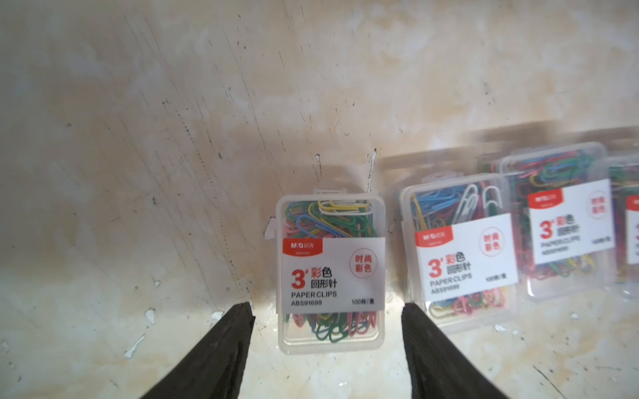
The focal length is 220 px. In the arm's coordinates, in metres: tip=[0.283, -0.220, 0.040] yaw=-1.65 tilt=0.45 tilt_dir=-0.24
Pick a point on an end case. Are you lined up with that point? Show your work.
End case: pixel (336, 267)
Where the gripper would land: (320, 312)
Error right in the image ≈ 0.008 m
Error up in the image ≈ 0.019 m
Image right, in the arm's axes = (cos(yaw), sin(yaw)) = (cos(-1.65), sin(-1.65)) = (-0.079, -0.997)
Image up, in the arm's axes = (-sin(yaw), cos(yaw)) = (0.997, -0.079)
Move = error right × image right + error up × image up = 0.008 × (-0.079, -0.997) + 0.019 × (0.997, -0.079) = (0.018, -0.009) m
Goal = tip + move = (0.283, -0.220) + (0.018, -0.009) = (0.301, -0.229) m
Distance to move = √(0.018² + (-0.009)²) = 0.02012 m
Lined up (within 0.02 m)? 0.02012 ≥ 0.02, so no
